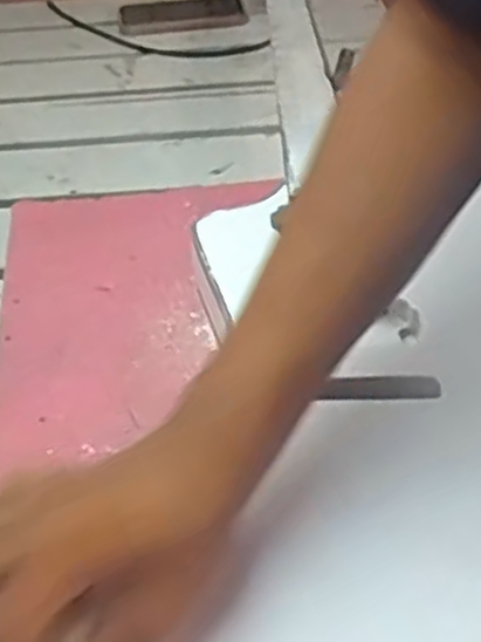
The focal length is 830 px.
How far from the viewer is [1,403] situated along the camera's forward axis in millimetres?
544

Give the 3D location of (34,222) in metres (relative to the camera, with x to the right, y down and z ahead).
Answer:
(-0.178, -0.085, 0.705)

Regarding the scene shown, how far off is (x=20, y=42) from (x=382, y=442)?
758 mm

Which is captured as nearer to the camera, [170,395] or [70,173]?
[170,395]

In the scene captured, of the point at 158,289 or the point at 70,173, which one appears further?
the point at 70,173

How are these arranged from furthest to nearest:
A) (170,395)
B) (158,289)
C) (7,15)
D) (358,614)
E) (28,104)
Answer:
(7,15), (28,104), (158,289), (170,395), (358,614)

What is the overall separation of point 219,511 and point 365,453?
0.416 ft

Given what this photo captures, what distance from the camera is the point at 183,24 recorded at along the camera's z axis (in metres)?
1.005

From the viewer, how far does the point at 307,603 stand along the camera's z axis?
16.04 inches

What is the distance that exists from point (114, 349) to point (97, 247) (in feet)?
0.420

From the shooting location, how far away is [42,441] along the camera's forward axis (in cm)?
52.5

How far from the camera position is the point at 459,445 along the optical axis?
0.470 metres

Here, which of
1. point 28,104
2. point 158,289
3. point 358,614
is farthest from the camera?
point 28,104

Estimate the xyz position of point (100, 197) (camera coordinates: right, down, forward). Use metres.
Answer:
(-0.127, -0.111, 0.737)

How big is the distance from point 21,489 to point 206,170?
1.456 feet

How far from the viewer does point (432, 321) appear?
54.4cm

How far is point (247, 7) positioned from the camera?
1.030m

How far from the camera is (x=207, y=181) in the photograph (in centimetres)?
75.6

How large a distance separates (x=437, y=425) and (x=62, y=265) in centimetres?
32.0

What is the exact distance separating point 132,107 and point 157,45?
0.152 meters

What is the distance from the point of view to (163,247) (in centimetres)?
67.3

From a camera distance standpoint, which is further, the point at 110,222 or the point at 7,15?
the point at 7,15

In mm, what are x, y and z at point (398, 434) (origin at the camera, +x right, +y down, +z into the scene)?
(85, 60, 475)
